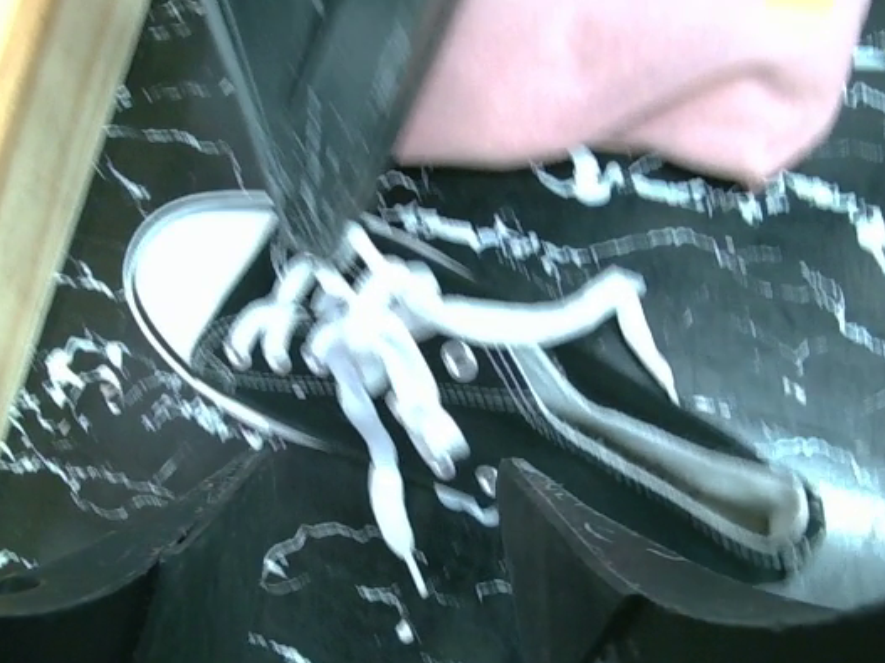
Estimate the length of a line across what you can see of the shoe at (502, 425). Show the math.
True size ≈ 21.4 cm
Edges: (162, 354), (811, 491)
Size in pixels = sqrt((811 - 162)^2 + (491 - 354)^2) = 663 px
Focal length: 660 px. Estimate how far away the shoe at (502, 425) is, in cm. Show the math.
Distance from the camera = focal length * true size / size in pixels = 660 * 21.4 / 663 = 21.3 cm
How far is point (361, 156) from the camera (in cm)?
15.4
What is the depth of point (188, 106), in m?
0.311
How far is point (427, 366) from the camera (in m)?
0.197
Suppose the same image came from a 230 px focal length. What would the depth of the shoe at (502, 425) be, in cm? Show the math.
Distance from the camera = focal length * true size / size in pixels = 230 * 21.4 / 663 = 7.4 cm
